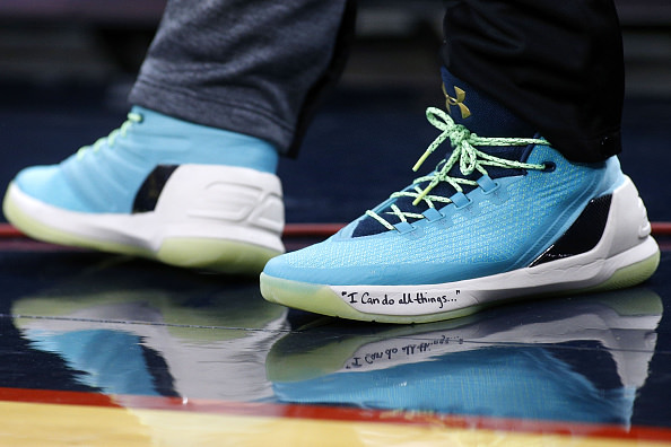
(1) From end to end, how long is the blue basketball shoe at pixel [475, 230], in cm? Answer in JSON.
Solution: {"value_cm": 29.3}
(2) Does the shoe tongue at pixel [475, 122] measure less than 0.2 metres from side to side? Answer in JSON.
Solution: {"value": true}
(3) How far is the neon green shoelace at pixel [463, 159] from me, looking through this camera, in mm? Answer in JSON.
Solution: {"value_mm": 1094}
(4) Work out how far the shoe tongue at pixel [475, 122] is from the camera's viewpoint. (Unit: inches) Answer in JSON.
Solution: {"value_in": 43.0}
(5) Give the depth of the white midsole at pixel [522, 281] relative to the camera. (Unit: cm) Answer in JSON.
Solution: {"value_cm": 109.5}
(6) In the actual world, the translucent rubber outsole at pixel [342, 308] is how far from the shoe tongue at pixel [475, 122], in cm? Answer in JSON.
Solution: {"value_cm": 17.7}
